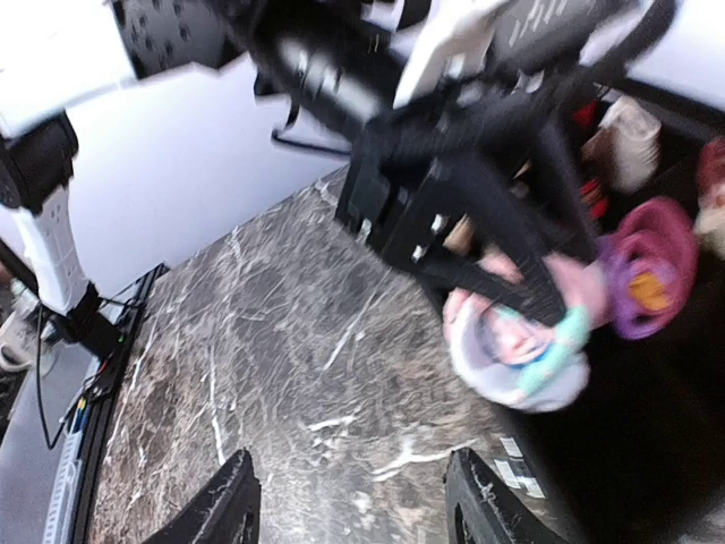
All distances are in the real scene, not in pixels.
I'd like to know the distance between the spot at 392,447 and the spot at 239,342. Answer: 22.4 centimetres
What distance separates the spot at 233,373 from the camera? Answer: 37.5 centimetres
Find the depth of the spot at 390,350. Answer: 30.6 centimetres
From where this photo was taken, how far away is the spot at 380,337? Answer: 32.1 centimetres
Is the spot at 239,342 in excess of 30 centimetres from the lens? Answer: yes
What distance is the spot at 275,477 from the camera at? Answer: 26.6 centimetres
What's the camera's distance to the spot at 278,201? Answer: 66.4 centimetres
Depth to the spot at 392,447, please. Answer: 24.4 centimetres
